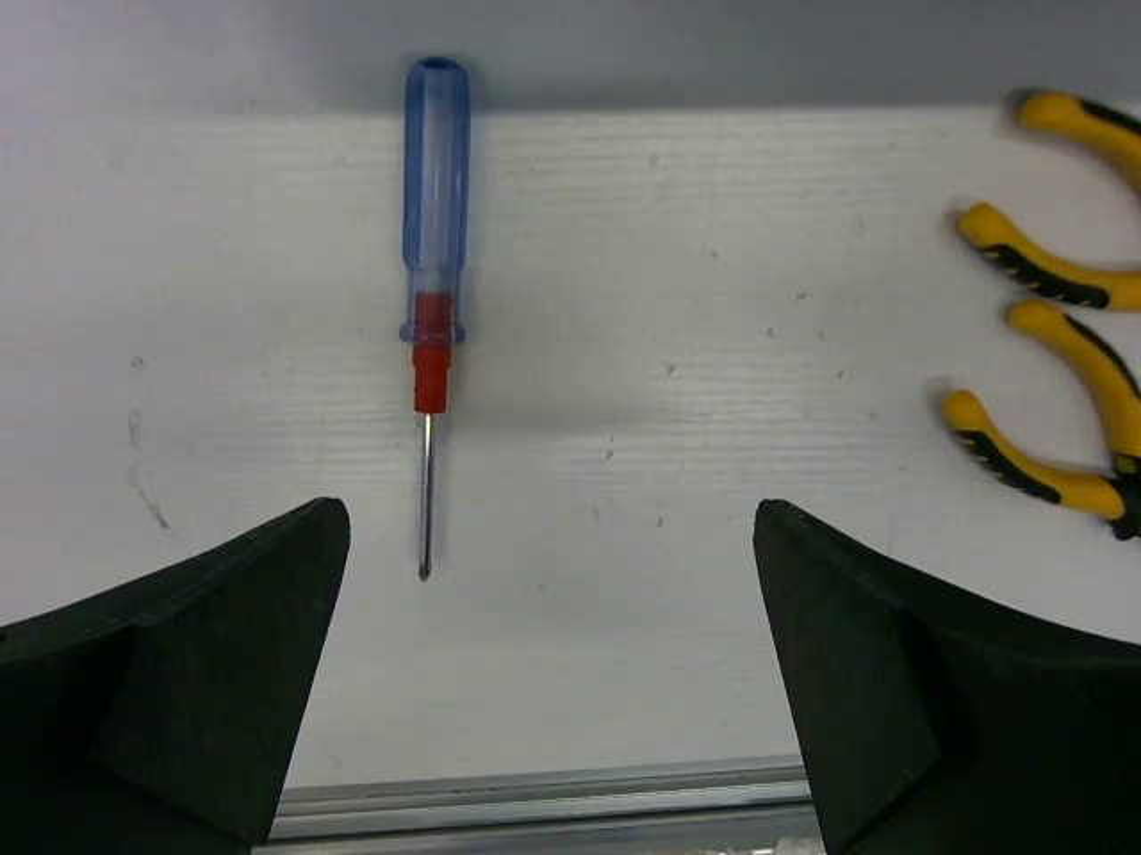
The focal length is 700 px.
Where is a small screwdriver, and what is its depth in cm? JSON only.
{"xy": [437, 97], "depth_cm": 19.4}
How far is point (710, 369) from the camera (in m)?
0.236
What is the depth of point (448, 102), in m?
0.195
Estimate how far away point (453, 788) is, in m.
0.275
